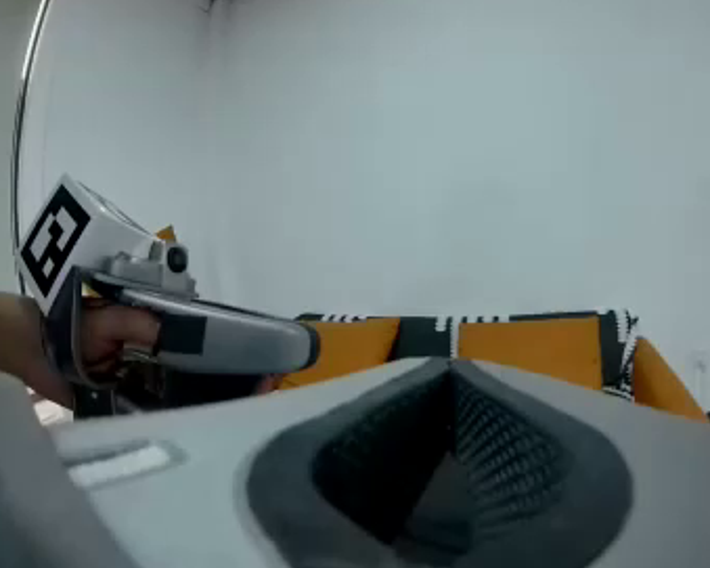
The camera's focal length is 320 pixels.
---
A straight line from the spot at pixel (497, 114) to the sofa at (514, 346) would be 98 centimetres long.
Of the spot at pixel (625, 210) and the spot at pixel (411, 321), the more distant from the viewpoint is the spot at pixel (411, 321).
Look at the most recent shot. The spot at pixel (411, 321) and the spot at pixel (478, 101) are 105 centimetres apart.
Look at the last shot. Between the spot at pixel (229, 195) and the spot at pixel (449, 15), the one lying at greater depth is the spot at pixel (229, 195).
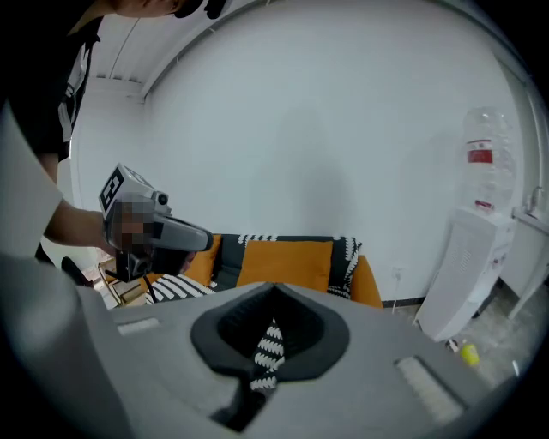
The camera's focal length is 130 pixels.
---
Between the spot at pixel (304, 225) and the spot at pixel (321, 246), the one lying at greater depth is the spot at pixel (304, 225).
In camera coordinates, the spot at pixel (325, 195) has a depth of 75 centimetres.
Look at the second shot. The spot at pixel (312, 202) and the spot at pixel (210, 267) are 90 centimetres apart.
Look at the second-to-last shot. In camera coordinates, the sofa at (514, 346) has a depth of 111 centimetres.
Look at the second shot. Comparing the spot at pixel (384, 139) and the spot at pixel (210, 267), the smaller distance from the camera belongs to the spot at pixel (384, 139).
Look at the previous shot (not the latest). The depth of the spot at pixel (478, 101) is 113 centimetres.
